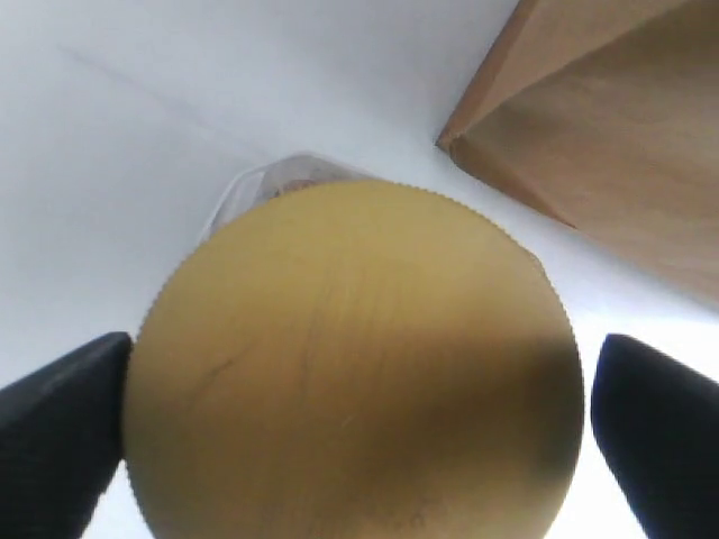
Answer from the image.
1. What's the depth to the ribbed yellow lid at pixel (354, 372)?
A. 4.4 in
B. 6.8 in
A
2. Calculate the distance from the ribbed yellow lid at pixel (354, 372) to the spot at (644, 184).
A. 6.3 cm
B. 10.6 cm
B
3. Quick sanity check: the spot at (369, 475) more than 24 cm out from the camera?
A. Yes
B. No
B
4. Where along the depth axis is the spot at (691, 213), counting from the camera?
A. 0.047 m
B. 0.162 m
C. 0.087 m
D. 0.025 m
B
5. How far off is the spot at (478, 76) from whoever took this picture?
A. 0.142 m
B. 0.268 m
B
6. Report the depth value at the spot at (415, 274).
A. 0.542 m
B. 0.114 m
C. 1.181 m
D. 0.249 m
B
